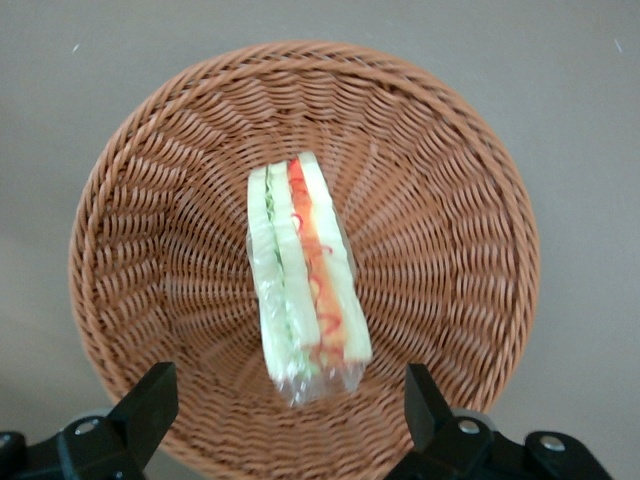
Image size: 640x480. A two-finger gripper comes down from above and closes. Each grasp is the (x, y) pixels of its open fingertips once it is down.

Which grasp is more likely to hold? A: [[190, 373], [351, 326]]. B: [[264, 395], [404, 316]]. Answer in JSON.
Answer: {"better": "B", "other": "finger_hits_object"}

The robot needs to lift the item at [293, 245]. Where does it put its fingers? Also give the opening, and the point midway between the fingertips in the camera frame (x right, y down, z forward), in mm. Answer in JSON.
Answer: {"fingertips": [[253, 355], [375, 286]], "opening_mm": 70, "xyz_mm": [-4, 37, 191]}

